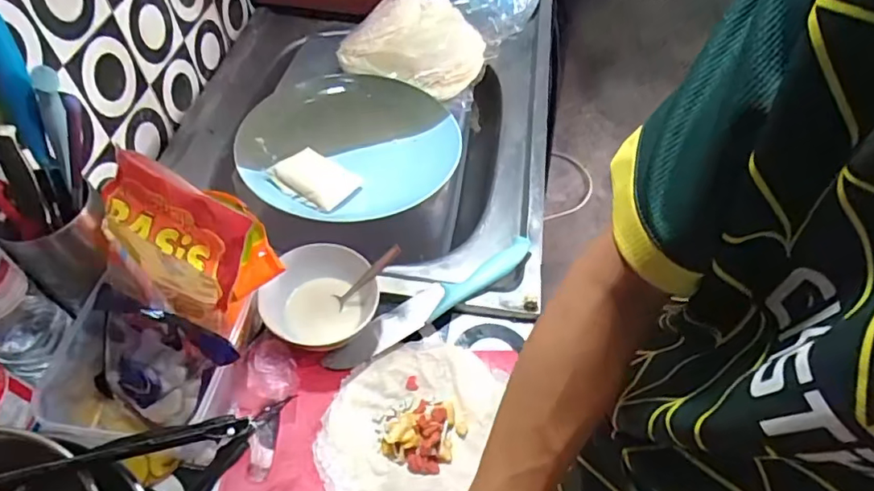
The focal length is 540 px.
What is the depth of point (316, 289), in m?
0.528
